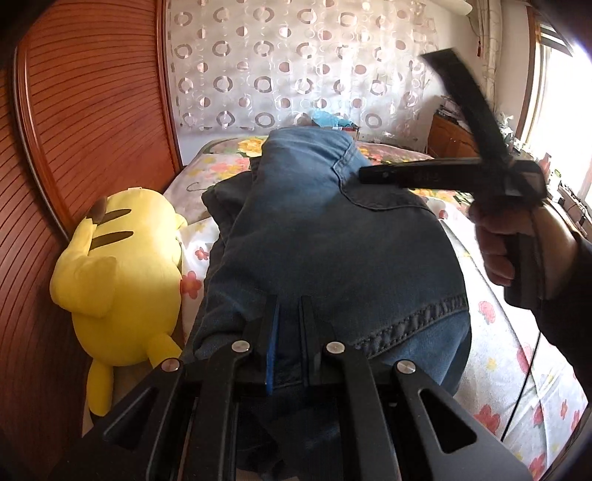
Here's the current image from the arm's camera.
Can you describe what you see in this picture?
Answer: A dark blue denim garment is bunched up in front of my gripper over a bed with floral bedding, with a yellow plush toy on the left and a hand holding another black gripper on the right.
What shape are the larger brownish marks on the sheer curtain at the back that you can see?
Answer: They are round, ring-like shapes.
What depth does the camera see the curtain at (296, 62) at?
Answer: Approx. 51.8 inches
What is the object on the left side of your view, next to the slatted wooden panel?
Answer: A yellow plush toy
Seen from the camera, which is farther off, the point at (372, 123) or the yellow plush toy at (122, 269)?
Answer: The point at (372, 123)
